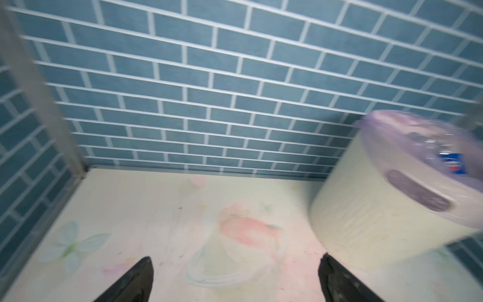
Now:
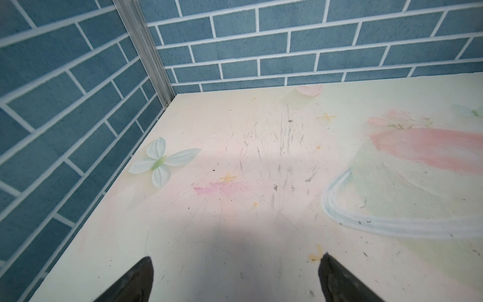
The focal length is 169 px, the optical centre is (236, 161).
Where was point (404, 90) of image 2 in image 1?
[247, 186]
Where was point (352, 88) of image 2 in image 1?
[222, 182]
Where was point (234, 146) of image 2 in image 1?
[137, 231]
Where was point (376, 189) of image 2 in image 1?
[212, 259]
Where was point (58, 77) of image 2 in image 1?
out of view
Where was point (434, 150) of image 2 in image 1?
[244, 231]
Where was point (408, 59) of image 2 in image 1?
[252, 166]
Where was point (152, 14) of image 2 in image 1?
[74, 122]
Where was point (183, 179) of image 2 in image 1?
[93, 263]
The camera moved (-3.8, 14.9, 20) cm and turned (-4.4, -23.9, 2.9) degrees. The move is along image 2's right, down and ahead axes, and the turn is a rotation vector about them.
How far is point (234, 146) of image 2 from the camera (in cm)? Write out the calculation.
In image 1: (137, 231)
Lens distortion: small, but non-square pixels can throw off triangulation
Depth by eye ~ 27.2 cm
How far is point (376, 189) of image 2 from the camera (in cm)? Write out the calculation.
In image 1: (212, 259)
Lens distortion: small, but non-square pixels can throw off triangulation
Depth by eye ~ 19.2 cm
